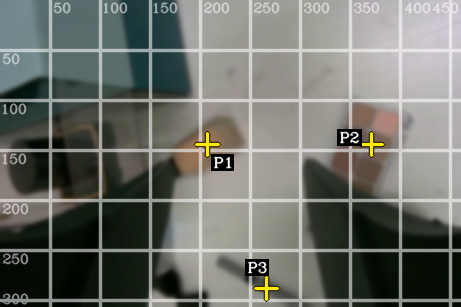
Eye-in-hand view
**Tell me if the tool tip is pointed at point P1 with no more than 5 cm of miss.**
Nope.

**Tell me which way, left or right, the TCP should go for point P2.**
Right.

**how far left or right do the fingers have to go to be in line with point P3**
2.3 cm right.

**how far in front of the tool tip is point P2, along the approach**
7.1 cm.

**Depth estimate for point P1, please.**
29.3 cm.

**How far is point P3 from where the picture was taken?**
29.7 cm.

